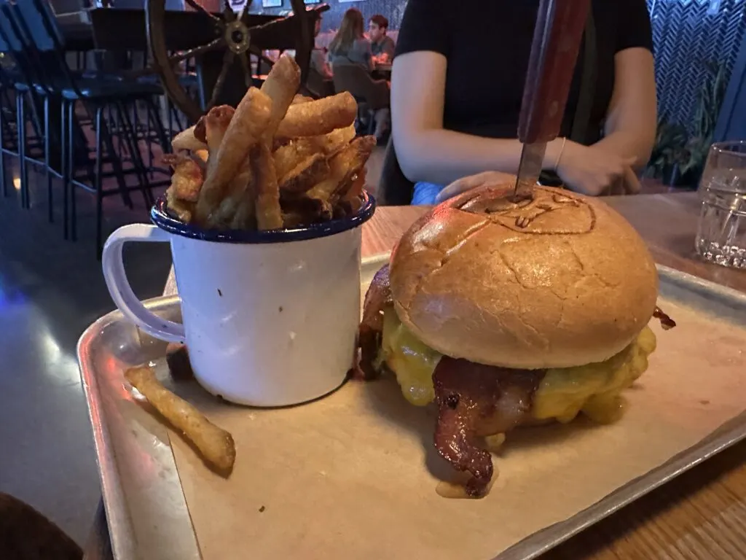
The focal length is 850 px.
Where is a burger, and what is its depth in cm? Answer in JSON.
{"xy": [511, 316], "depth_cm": 33.8}
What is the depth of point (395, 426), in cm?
36.8
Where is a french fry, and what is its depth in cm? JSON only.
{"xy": [262, 156], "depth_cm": 31.5}
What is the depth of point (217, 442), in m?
0.331
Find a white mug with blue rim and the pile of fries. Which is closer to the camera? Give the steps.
White mug with blue rim: at (254, 303), depth ≈ 35.4 cm
Pile of fries: at (270, 160), depth ≈ 31.8 cm
Compare the depths: 31.8 < 35.4
Answer: pile of fries
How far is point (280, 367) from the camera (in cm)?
37.0
